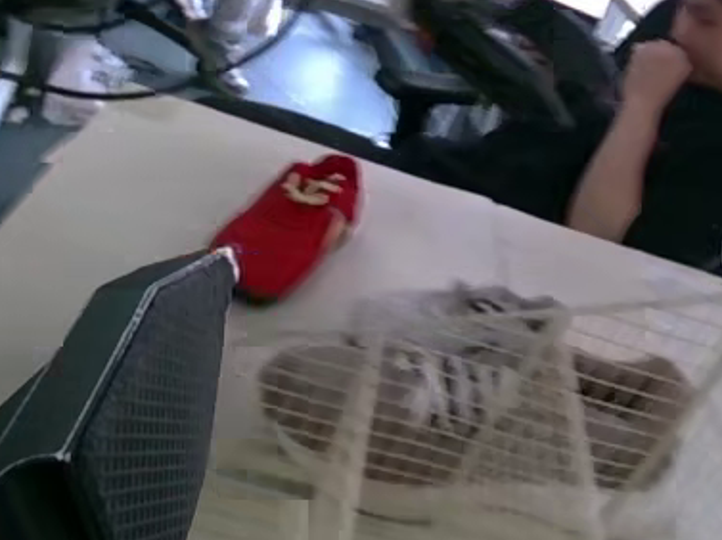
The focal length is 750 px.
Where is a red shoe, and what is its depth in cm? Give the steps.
Pixel: (301, 219)
Endpoints: (264, 190), (323, 256)
Apparent span = sqrt((323 - 264)**2 + (256 - 190)**2) = 89 px
Actual span ~ 7.1 cm
Depth = focal length * actual span / apparent span = 750 * 7.1 / 89 = 59.8 cm
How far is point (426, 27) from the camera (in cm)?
37.5
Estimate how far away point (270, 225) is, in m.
0.57
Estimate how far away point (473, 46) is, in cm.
36.3
